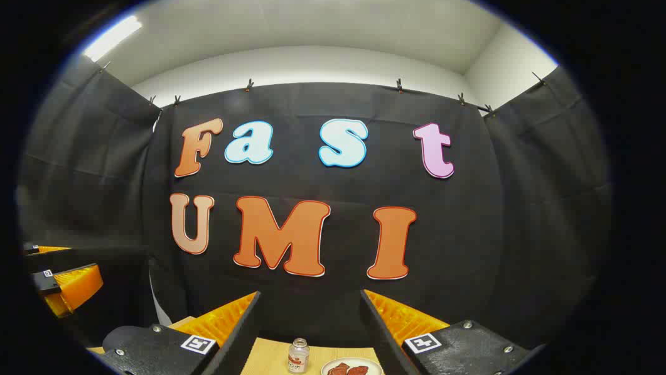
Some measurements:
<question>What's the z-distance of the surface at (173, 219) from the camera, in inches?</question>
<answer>28.7 inches.</answer>
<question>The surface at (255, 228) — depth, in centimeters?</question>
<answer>71.9 centimeters.</answer>
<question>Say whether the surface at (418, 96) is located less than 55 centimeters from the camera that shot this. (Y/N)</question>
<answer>N.</answer>
